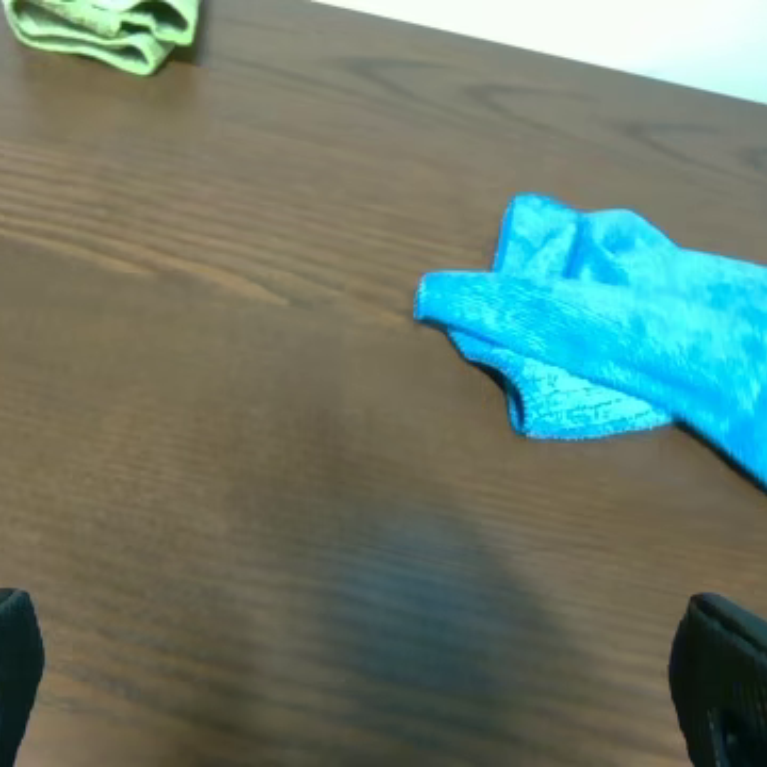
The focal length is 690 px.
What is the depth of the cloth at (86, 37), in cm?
41.2
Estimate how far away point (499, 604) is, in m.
0.24
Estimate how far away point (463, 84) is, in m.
0.49
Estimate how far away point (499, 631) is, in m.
0.23
